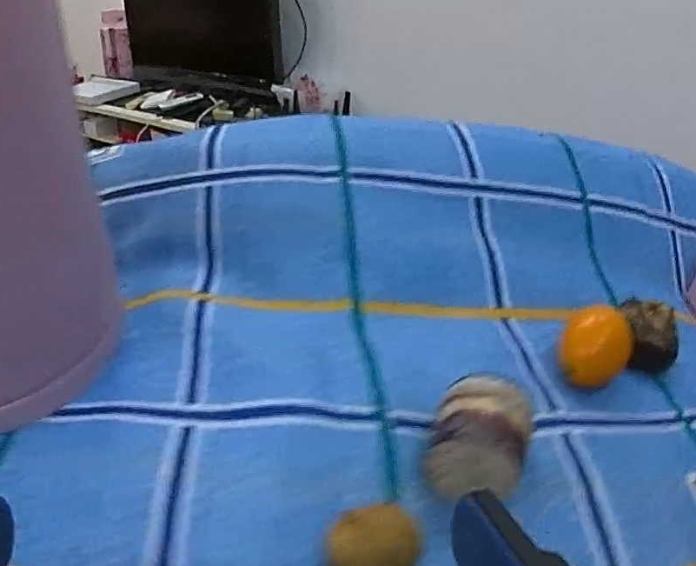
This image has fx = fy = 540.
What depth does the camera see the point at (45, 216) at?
6.9 inches

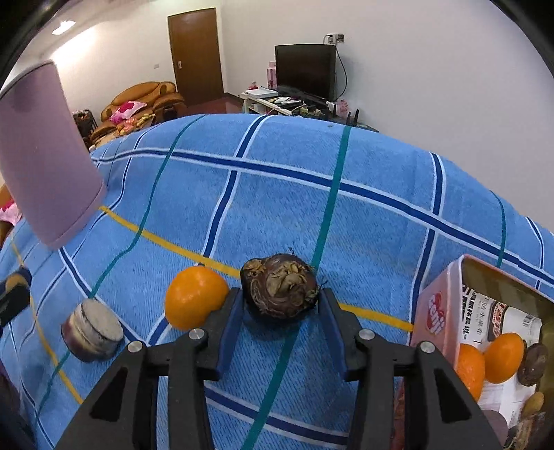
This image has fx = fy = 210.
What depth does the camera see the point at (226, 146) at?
6.5 inches

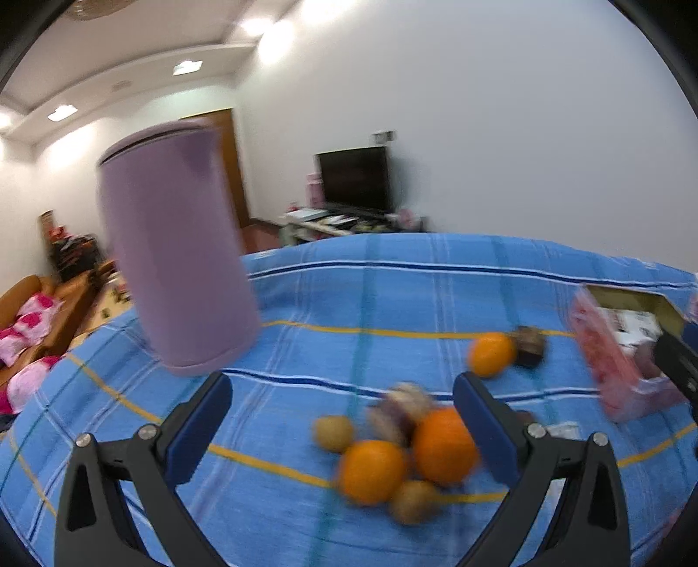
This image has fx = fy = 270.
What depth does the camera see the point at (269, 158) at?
117.0 inches

